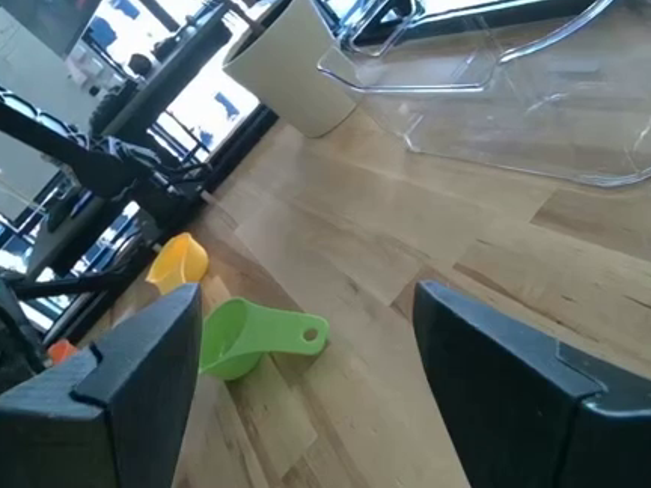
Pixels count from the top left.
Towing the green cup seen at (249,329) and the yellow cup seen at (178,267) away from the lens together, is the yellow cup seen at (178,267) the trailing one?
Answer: No
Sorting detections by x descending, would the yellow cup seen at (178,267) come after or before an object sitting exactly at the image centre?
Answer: After
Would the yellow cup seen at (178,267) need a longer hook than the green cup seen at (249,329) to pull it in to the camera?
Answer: Yes
